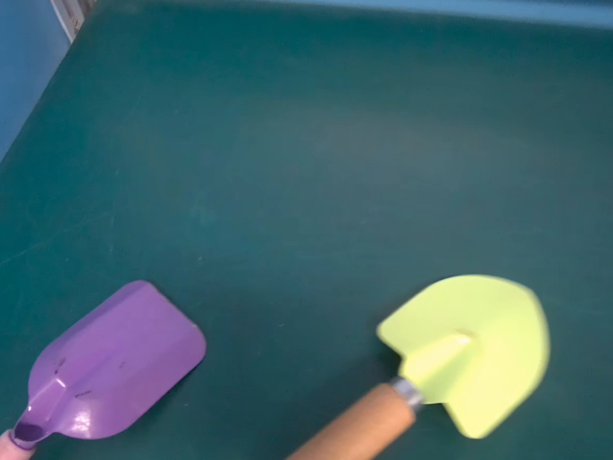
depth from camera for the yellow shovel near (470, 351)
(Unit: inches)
7.9
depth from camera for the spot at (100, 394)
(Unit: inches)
6.5
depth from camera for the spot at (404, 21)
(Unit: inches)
14.9
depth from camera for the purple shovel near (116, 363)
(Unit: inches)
6.9
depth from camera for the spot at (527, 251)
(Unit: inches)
9.9
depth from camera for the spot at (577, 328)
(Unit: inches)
8.9
